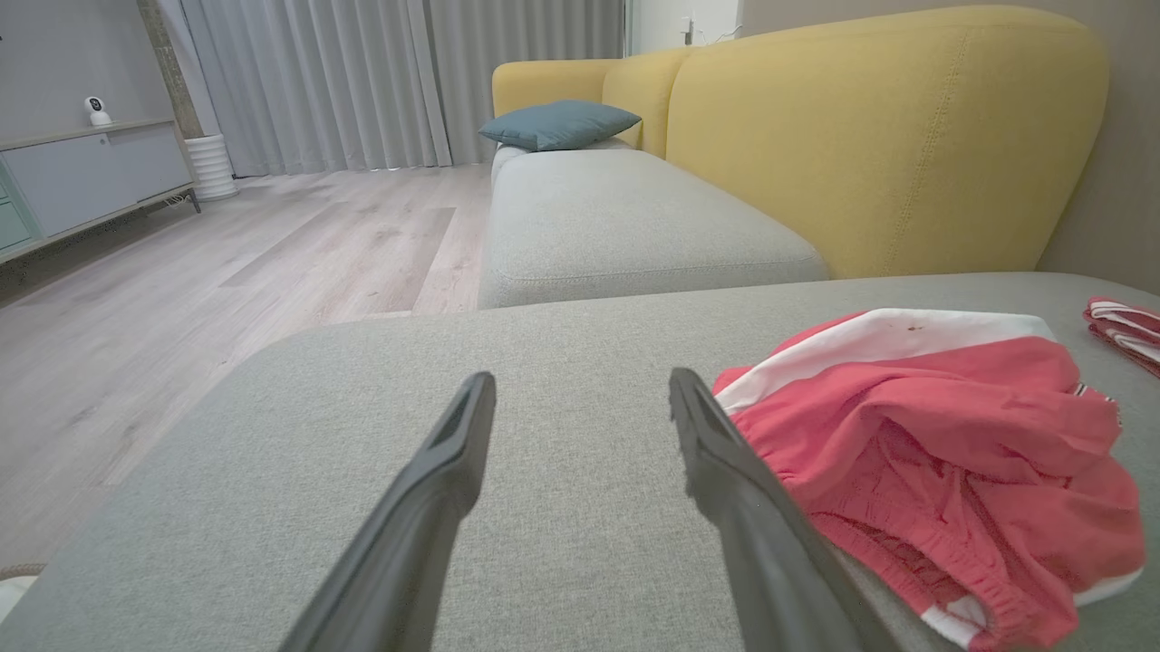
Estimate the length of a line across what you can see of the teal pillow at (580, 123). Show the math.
Physical size ≈ 65.0 cm
Edge pixels: (479, 132), (640, 118)
Size in the image = √((640 − 479)² + (132 − 118)²) = 162 px
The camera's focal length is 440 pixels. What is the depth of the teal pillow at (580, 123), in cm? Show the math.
Depth = focal length × physical size ÷ size in the image = 440 × 65.0 ÷ 162 = 176.5 cm
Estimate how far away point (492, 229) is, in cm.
86.9
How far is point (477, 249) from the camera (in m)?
1.765
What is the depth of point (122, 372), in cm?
105.1
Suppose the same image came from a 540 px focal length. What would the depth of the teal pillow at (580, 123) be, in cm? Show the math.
Depth = focal length × physical size ÷ size in the image = 540 × 65.0 ÷ 162 = 216.7 cm
